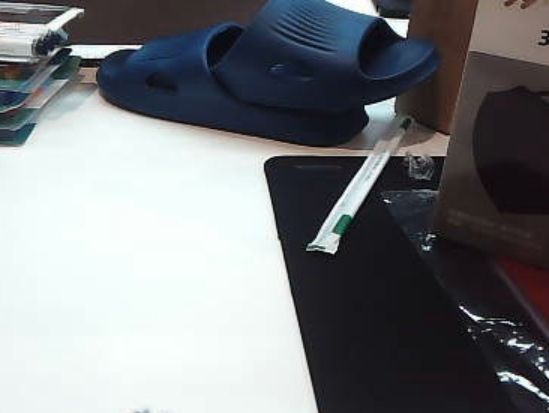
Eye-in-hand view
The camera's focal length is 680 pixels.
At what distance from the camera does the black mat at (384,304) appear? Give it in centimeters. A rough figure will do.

39 centimeters

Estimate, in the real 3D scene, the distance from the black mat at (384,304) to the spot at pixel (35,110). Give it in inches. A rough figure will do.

15 inches

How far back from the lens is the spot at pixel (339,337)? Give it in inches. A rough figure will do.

14 inches

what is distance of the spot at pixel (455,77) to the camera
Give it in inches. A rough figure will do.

24 inches

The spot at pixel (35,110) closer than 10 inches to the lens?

no

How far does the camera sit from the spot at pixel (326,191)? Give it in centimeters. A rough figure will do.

51 centimeters

